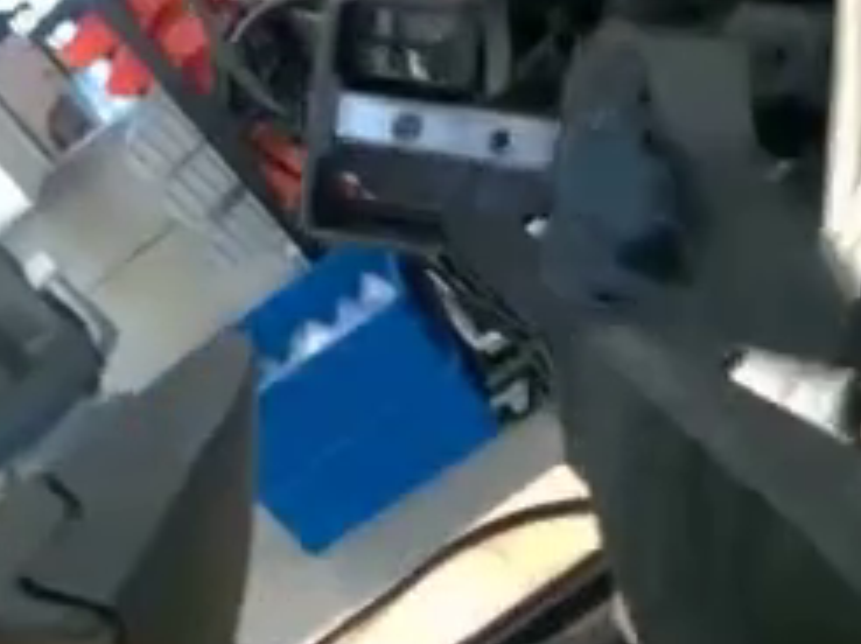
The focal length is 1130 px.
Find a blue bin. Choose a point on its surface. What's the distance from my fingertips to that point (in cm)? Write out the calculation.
Where the fingertips would meet: at (417, 372), depth ~ 10.9 cm
Blue bin: at (376, 411), depth ~ 229.1 cm
Forward = object depth - fingertip depth = 229.1 - 10.9 = 218.2 cm
Right of the fingertips ~ 12.8 cm
Down from the fingertips ~ 44.9 cm
Distance = sqrt(forward**2 + right**2 + down**2) = sqrt(218.2**2 + 12.8**2 + 44.9**2) = 223.1 cm
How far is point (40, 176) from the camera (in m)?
5.223
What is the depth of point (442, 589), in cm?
75.6
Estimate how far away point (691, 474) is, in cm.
8.0
